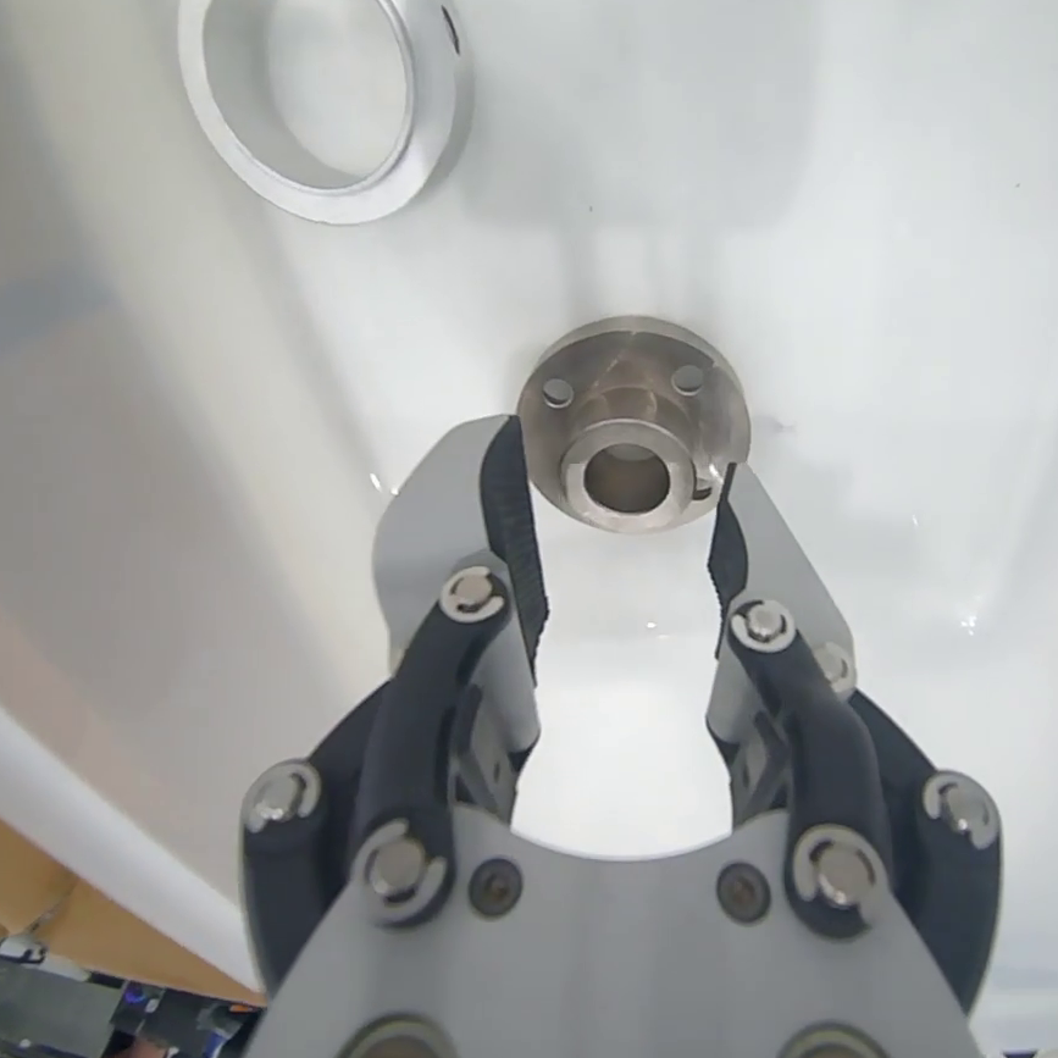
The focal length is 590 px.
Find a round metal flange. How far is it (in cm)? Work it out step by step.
Pixel: (635, 421)
Edges: (615, 319), (654, 530)
Span in pixels = √((654 - 615)² + (530 - 319)²) = 215 px
Physical span ≈ 4.8 cm
Depth = focal length · physical span / span in pixels = 590 · 4.8 / 215 = 13.2 cm
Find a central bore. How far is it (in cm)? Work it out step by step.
Pixel: (630, 480)
Edges: (585, 478), (669, 478)
Span in pixels = 669 - 585 = 84 px
Physical span ≈ 1.8 cm
Depth = focal length · physical span / span in pixels = 590 · 1.8 / 84 = 12.6 cm
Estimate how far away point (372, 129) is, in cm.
11.2
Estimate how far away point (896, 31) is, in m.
0.098
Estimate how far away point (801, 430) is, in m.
0.144
